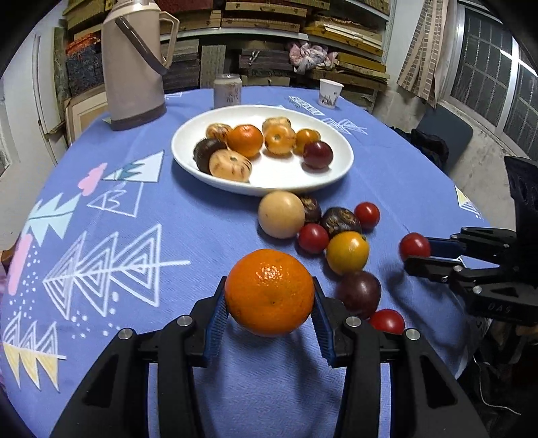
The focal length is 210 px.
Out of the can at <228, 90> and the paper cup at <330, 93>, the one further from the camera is the paper cup.
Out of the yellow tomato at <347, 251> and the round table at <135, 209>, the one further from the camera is the round table.
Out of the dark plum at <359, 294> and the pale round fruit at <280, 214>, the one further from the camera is the pale round fruit.
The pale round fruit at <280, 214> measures 4 centimeters across.
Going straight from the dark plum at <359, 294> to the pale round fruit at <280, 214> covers 9 centimeters.
